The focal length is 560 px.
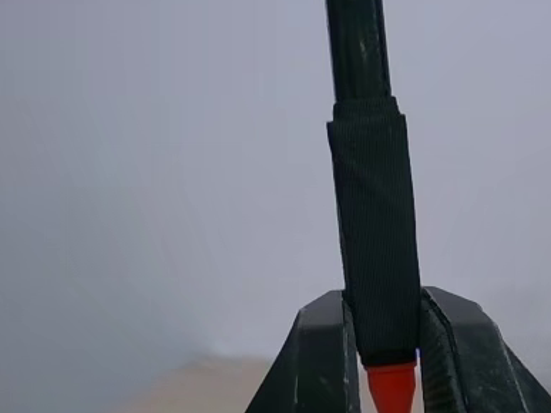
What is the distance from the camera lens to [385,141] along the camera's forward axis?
0.306ft

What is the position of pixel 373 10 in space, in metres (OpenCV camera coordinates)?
(0.017, -0.033, 0.096)

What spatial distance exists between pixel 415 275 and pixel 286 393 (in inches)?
1.44

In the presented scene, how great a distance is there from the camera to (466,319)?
0.081m

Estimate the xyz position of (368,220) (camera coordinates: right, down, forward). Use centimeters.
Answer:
(1.6, 0.2, 9.5)

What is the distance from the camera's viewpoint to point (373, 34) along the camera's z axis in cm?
9.6

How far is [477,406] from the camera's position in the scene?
0.202 feet

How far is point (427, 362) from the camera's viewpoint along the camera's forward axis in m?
0.087

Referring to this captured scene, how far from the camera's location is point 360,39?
0.096 m

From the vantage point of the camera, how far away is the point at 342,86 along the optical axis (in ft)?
0.320

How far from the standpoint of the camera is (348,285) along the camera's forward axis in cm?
9.7

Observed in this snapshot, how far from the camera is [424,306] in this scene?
91mm

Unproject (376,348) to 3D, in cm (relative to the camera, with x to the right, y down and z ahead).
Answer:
(1.8, 2.5, 9.6)

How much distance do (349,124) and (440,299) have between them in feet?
0.107
